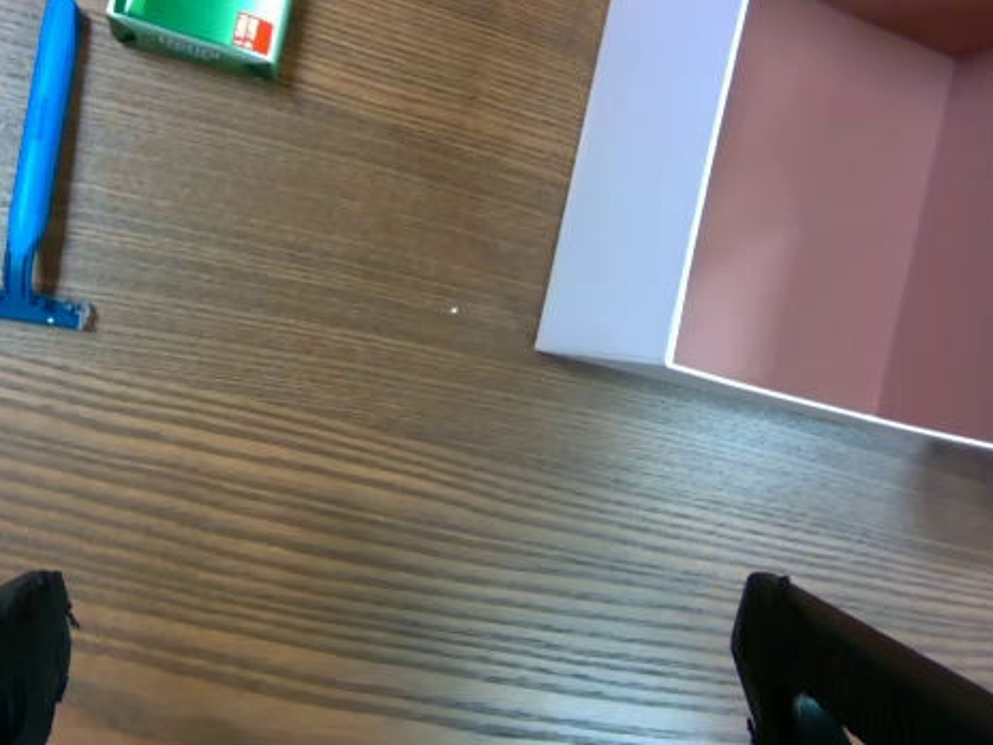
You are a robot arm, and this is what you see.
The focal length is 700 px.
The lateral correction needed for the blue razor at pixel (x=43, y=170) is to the left.
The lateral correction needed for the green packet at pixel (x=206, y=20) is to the left.
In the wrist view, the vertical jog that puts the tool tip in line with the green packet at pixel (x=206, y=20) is 7.3 cm up.
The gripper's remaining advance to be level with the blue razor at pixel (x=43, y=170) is 16.9 cm.
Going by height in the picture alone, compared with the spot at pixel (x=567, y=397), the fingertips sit lower.
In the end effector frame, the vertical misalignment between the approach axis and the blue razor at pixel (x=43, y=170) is 2.7 cm up.
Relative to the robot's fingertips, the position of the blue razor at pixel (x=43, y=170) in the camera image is higher.
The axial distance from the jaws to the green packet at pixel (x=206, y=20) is 18.8 cm.
